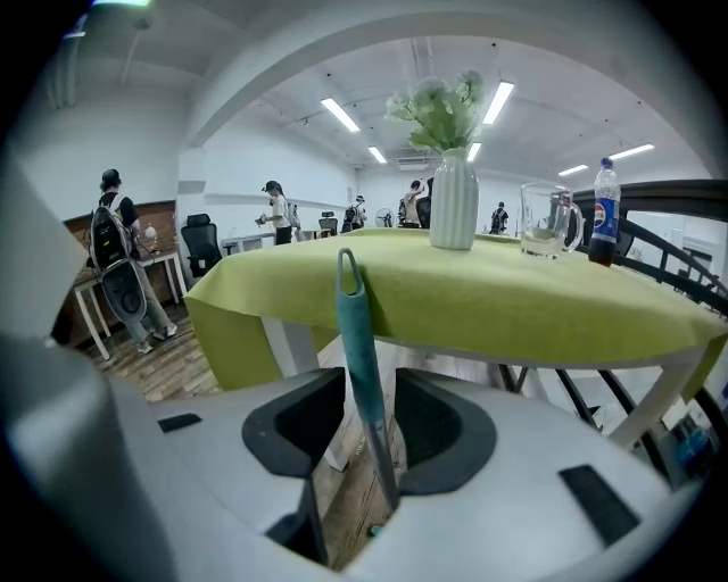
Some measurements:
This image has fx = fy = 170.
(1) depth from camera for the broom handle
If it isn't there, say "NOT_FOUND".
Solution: around 0.103 m
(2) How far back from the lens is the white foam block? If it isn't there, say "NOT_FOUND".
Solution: NOT_FOUND
